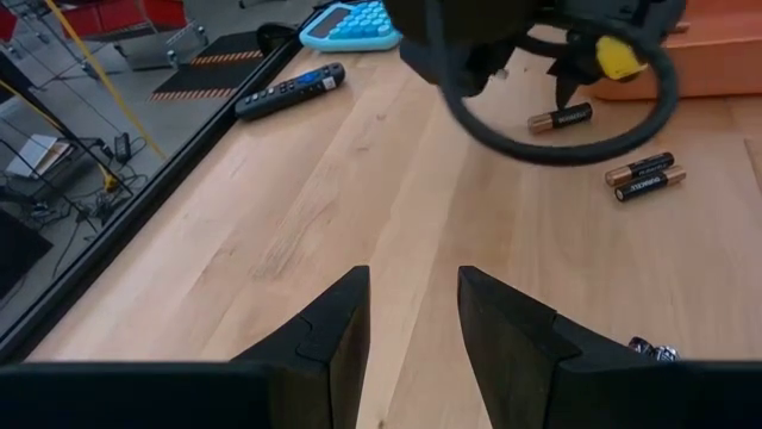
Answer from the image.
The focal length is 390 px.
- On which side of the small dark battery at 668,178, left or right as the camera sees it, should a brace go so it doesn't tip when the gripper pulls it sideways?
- left
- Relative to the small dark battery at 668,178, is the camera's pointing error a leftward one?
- yes
